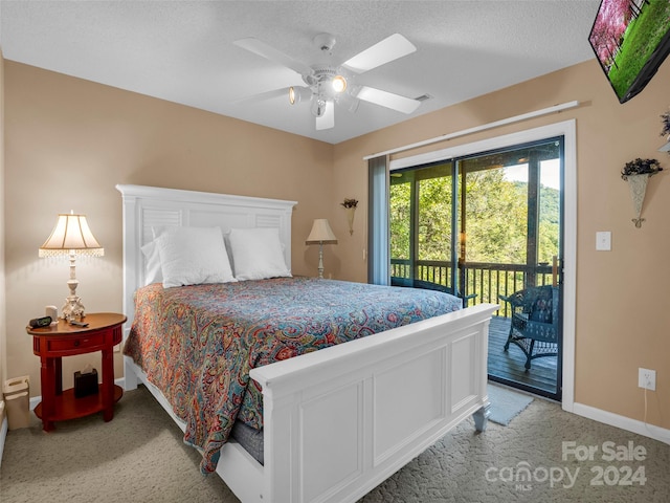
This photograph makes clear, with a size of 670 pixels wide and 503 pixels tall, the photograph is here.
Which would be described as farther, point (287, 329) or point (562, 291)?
point (562, 291)

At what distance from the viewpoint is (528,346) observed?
2924mm

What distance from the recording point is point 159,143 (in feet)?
10.0

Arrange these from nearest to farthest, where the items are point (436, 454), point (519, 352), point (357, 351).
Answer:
point (357, 351) < point (436, 454) < point (519, 352)

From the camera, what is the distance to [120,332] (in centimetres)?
238

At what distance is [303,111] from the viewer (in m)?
3.36

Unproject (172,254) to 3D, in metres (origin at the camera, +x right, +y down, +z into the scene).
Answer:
(-1.27, 0.02, 2.66)

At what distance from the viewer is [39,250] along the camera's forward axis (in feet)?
7.65

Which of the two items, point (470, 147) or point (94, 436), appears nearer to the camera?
point (94, 436)

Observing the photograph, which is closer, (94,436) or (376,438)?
(376,438)

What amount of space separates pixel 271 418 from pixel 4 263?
245cm

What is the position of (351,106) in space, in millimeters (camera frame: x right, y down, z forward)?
(104, -928, 2186)

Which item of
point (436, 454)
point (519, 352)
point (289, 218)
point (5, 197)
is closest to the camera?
point (436, 454)

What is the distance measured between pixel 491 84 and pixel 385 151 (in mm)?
1235

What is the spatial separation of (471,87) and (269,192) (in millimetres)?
2230

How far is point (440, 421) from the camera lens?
6.00ft

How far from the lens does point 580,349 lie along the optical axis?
2463 millimetres

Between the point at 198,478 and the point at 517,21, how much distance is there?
3065 mm

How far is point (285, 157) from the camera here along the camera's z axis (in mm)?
3969

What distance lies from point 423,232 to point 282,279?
1.56 m

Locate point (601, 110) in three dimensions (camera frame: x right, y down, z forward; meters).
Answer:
(1.82, -0.96, 2.33)

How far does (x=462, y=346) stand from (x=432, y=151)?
6.76 feet

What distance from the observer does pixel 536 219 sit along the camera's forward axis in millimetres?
2781
